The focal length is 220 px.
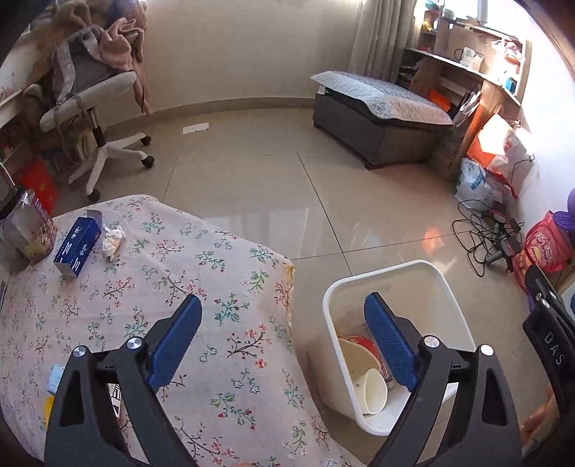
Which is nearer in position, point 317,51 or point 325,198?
point 325,198

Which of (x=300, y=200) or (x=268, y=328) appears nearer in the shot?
(x=268, y=328)

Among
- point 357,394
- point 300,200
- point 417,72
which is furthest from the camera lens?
point 417,72

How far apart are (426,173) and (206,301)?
4.157ft

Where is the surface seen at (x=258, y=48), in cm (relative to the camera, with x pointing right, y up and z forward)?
(-16.7, 129.5, 109.6)

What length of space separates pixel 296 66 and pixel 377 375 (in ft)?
5.72

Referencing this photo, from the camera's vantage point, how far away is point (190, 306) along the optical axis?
0.10 m

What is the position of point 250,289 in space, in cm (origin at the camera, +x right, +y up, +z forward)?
(-4.1, -6.2, 26.5)

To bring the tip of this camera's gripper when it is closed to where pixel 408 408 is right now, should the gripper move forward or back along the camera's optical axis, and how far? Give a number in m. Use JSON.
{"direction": "back", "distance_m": 0.090}

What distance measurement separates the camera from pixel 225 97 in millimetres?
1346

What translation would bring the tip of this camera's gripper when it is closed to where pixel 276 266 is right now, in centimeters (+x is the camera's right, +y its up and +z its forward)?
(-1.0, -0.6, 19.1)

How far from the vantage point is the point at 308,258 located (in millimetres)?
629

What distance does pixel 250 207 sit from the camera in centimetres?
75.3

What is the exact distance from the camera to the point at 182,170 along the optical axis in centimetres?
88.3

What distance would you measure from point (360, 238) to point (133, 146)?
4.366 feet

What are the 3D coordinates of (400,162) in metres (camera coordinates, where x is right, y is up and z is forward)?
(0.643, 0.418, 1.051)

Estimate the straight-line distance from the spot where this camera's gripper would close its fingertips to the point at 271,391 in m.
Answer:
0.13

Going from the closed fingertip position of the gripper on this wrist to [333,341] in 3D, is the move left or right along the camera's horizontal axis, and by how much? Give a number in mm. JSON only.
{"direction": "right", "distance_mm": 58}

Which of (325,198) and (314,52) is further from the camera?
(314,52)

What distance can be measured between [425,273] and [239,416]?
34.1cm

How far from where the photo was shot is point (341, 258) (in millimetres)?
635

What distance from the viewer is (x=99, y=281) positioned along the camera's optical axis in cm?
25.2

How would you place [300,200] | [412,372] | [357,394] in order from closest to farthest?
[412,372] < [357,394] < [300,200]

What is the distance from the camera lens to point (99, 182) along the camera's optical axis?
2.702 feet

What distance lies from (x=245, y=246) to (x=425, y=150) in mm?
1207

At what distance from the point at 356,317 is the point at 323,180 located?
60.7cm

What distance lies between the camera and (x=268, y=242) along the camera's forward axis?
2.167 feet
